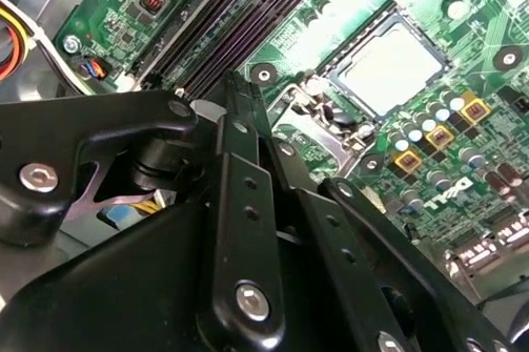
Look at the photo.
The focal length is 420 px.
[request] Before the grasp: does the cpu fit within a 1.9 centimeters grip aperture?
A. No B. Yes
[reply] A
